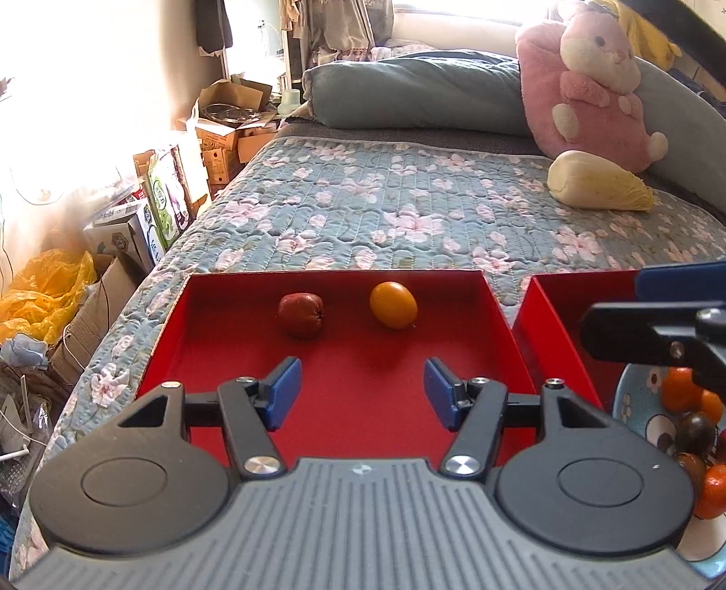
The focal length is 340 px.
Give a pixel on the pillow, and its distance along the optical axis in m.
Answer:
(409, 91), 0.589 m

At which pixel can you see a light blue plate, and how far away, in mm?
(631,400), 178 mm

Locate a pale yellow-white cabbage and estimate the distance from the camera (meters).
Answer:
(595, 182), 0.379 meters

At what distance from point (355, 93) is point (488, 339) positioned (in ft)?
1.84

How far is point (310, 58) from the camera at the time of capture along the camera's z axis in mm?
1776

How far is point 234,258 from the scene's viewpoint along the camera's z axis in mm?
322

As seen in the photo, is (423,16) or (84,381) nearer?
(84,381)

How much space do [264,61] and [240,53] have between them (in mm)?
283

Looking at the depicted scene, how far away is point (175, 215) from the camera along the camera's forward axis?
128.0 centimetres

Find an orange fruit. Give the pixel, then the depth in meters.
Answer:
(393, 304), 0.246 meters

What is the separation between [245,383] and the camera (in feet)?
0.34

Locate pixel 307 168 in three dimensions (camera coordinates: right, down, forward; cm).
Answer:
(-8.6, -17.8, 48.8)

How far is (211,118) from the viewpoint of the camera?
153.2 centimetres

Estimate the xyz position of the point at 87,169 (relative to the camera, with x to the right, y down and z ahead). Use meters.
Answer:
(-0.885, -0.373, 0.766)

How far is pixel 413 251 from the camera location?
33.4cm

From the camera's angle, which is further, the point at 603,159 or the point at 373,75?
the point at 373,75

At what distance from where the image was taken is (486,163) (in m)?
0.51

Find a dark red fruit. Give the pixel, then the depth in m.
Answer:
(301,314), 0.235 m

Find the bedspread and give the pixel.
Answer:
(386, 204)

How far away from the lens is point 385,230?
1.185 feet

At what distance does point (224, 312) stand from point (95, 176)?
3.238 feet

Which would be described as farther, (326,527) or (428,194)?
(428,194)

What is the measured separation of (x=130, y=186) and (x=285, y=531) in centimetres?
121.5
